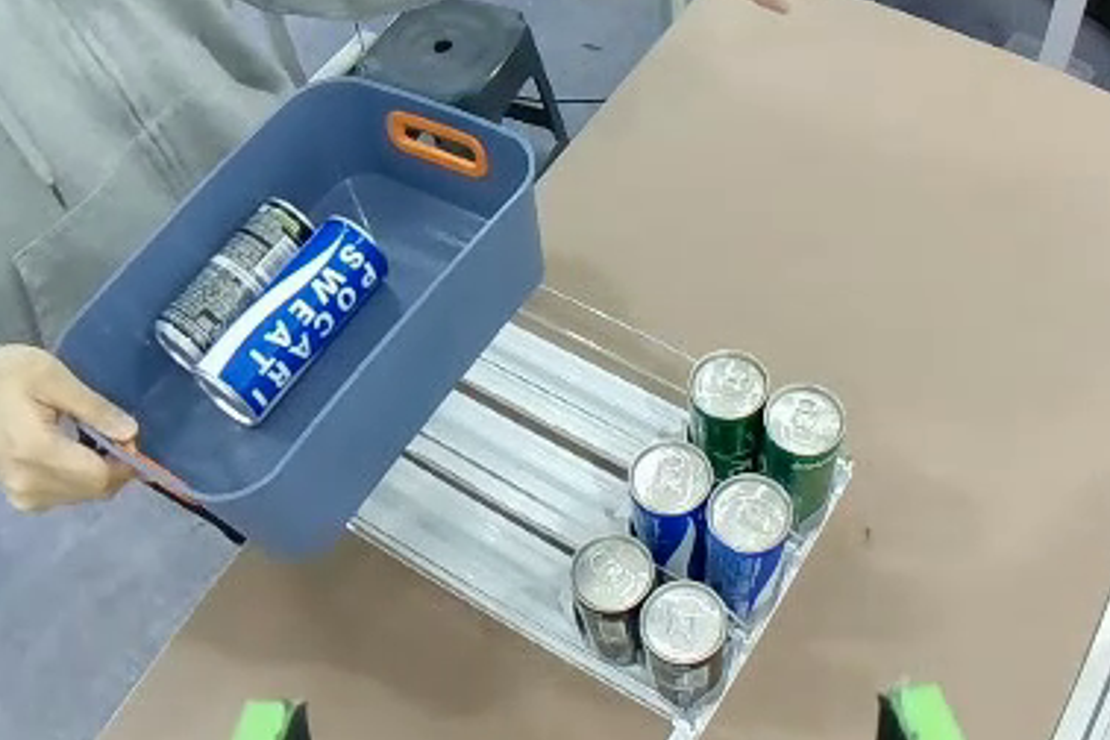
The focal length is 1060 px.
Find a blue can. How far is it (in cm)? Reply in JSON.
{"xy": [277, 339], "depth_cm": 62.5}
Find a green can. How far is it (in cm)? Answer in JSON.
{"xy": [806, 421], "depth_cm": 65.2}
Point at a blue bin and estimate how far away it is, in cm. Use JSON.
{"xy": [439, 183], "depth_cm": 71.7}
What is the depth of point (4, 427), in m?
0.52
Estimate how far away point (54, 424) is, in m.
0.54
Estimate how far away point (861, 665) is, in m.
0.71
